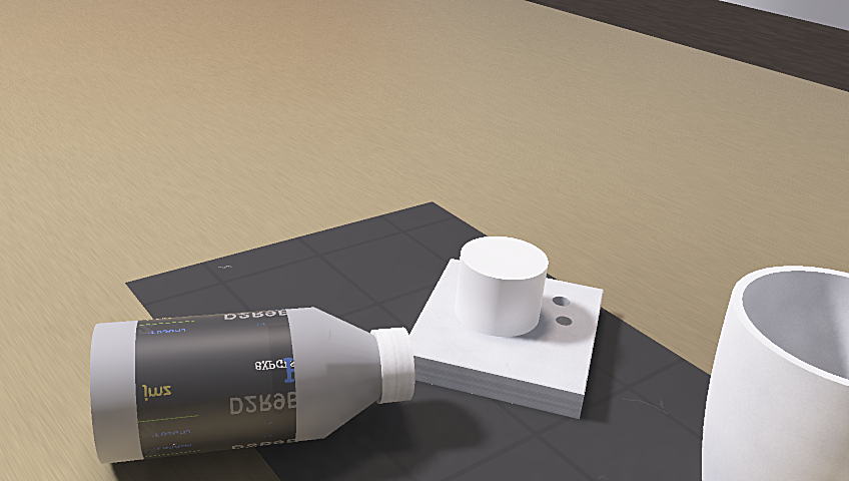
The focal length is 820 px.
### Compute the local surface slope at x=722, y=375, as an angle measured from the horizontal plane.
88 degrees

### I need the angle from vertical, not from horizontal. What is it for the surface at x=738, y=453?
5 degrees

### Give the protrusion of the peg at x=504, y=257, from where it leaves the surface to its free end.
31 millimeters

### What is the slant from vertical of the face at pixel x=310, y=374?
37 degrees

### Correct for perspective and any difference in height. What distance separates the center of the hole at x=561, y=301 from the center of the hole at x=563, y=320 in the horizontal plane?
18 millimeters

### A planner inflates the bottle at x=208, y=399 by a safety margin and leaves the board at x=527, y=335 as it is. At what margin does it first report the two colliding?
14 millimeters

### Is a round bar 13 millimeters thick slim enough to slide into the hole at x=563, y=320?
no

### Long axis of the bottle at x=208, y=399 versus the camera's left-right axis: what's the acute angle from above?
14 degrees

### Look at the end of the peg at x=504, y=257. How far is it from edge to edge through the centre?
41 millimeters

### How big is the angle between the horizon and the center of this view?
28 degrees

